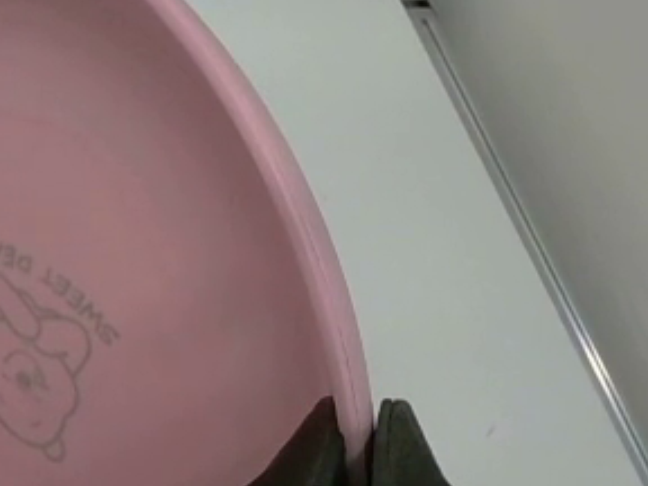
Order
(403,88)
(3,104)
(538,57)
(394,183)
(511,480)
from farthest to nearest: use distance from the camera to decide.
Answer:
(538,57), (403,88), (394,183), (511,480), (3,104)

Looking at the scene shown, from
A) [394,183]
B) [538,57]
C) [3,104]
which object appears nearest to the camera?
[3,104]

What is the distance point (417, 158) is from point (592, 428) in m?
0.217

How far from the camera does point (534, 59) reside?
0.679 m

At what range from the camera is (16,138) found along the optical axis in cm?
18.3

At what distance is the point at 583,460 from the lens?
55.5 cm

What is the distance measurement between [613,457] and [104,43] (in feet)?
1.650

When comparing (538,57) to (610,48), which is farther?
(538,57)

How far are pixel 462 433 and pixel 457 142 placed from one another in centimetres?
22.0

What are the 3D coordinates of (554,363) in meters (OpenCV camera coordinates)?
(0.156, 0.081, 0.582)

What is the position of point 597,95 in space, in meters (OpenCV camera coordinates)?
(0.202, -0.108, 0.644)

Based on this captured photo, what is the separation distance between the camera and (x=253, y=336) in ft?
0.529

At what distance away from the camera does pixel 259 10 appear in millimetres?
575

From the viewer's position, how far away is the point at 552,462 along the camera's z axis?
538 mm

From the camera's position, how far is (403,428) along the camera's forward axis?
0.124m

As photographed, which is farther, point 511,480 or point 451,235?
point 451,235

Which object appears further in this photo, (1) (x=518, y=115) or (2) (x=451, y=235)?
(1) (x=518, y=115)

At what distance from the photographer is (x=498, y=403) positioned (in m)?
0.535

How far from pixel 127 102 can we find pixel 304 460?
0.084m

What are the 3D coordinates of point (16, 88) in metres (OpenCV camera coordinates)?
(-0.060, -0.030, 0.180)

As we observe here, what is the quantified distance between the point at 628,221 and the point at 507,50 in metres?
0.167

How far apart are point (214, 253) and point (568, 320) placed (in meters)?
0.500

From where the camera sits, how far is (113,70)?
0.546 feet
